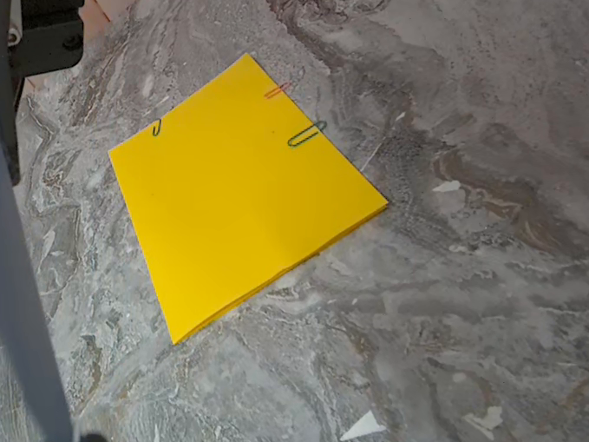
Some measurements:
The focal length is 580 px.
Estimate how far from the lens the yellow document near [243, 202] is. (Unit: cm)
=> Around 42.8 centimetres.
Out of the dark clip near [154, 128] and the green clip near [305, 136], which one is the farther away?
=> The dark clip.
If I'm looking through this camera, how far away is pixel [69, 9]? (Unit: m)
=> Around 0.158 metres.
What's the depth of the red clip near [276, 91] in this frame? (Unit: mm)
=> Around 484 millimetres.
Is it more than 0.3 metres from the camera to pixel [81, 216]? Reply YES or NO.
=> YES.
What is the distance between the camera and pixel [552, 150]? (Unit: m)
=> Around 0.364 metres.
